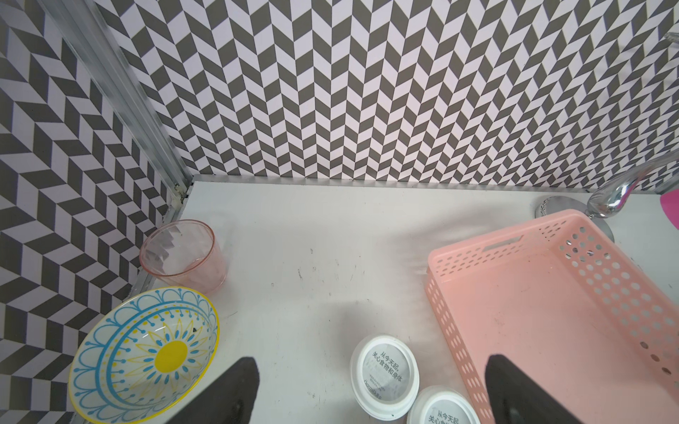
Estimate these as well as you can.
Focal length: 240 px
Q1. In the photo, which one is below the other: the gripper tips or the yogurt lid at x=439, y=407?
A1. The yogurt lid at x=439, y=407 appears below the gripper tips in the photo.

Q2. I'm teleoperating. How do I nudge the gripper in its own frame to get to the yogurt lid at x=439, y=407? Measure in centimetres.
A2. The TCP reaches the yogurt lid at x=439, y=407 after a tool-frame translation of 8.2 cm to the right, 16.6 cm down and 6.8 cm forward.

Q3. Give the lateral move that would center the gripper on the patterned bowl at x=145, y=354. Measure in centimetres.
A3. The TCP must translate sideways to align with the patterned bowl at x=145, y=354, by 23.7 cm to the left.

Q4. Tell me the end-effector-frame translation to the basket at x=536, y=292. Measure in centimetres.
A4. The fingertips will meet the basket at x=536, y=292 after a gripper-frame move of 30.4 cm to the right, 18.8 cm down and 24.4 cm forward.

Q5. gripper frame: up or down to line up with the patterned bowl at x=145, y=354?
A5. To aim directly at the patterned bowl at x=145, y=354, the end effector must shift, in its own frame, down.

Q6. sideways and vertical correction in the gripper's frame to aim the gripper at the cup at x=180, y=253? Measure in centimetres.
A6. The alignment correction needed for the cup at x=180, y=253 in the gripper's own frame is 23.7 cm to the left and 9.2 cm down.

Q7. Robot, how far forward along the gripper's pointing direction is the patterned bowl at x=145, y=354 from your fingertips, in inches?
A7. In the gripper's forward direction, the gap from the tips to the patterned bowl at x=145, y=354 measures 4.5 in.

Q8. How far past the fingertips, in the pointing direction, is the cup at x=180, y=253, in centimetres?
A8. Projected onto the approach axis, the distance from the fingertips to the cup at x=180, y=253 comes to 20.8 cm.

